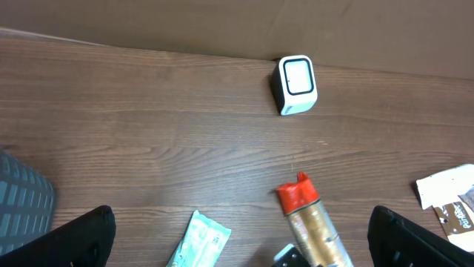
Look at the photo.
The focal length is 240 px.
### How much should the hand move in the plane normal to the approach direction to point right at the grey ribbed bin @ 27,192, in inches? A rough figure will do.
left 12 inches and down 6 inches

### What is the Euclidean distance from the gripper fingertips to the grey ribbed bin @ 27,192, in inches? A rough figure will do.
16 inches

